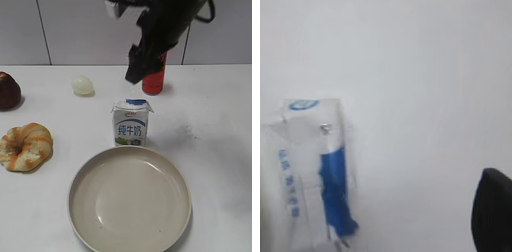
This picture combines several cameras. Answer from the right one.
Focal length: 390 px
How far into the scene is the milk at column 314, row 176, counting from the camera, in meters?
0.286 m
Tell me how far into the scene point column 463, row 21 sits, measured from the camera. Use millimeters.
304 mm
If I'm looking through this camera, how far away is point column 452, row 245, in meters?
0.298 m
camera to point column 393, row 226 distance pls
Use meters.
0.295 m
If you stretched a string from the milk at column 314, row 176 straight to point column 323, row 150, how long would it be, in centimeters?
2.1 cm
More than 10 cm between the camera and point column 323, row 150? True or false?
true
